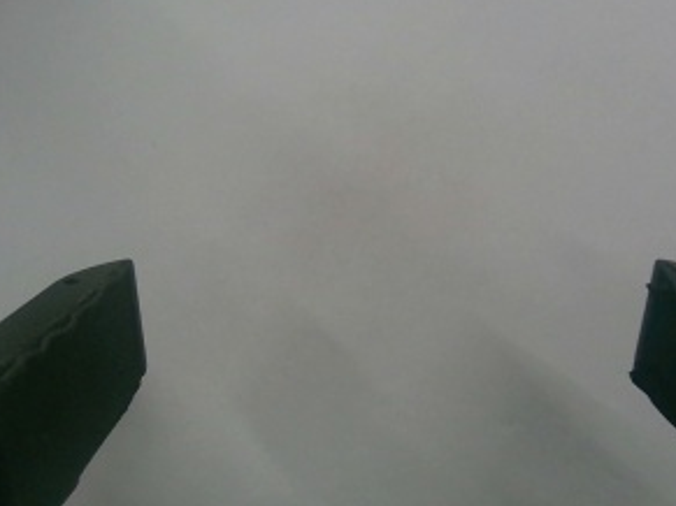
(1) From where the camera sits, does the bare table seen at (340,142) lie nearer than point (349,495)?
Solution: no
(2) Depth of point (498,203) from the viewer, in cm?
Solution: 14.0 cm
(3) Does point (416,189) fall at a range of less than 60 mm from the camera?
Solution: no
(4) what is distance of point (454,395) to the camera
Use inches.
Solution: 4.6 in
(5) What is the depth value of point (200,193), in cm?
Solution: 14.1 cm
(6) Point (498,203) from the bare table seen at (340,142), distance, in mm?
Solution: 49 mm
